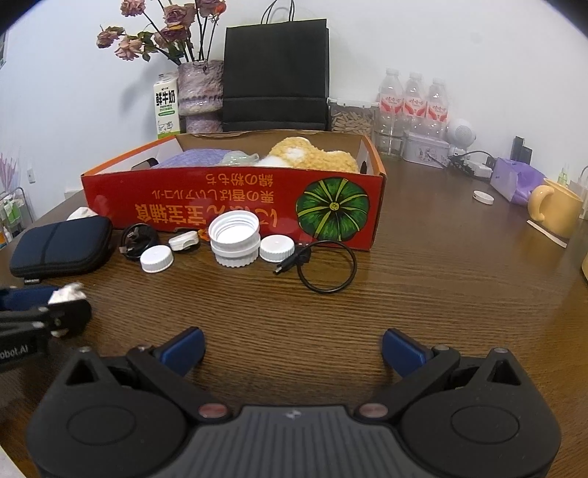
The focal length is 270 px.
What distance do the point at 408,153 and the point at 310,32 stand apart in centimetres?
36.3

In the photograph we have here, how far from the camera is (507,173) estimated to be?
0.406 m

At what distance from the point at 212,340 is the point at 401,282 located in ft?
0.487

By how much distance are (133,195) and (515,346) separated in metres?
0.369

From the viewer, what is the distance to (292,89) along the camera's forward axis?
1.768 ft

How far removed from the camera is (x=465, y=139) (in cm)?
55.2

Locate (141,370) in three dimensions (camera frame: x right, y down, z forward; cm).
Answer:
(-4.7, 3.2, 7.0)

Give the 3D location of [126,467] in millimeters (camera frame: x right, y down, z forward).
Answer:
(-31, 37, 32)

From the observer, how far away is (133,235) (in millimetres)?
238

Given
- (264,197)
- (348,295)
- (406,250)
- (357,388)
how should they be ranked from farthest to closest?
(406,250)
(264,197)
(348,295)
(357,388)

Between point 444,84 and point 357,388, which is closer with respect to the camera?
point 357,388

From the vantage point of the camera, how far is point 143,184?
231mm

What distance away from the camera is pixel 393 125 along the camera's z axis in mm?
548

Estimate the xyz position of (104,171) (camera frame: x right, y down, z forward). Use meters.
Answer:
(-0.244, -0.121, 0.273)

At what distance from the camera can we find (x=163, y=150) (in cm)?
39.1

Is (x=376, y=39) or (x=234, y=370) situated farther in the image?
(x=376, y=39)

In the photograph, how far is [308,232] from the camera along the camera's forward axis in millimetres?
239

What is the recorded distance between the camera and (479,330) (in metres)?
0.165

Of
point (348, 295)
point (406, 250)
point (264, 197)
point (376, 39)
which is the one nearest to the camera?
point (348, 295)

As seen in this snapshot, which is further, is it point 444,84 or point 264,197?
point 444,84

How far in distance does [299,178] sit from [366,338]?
0.130 m

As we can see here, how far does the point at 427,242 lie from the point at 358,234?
0.291ft

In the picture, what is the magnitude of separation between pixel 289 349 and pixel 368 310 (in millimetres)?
63
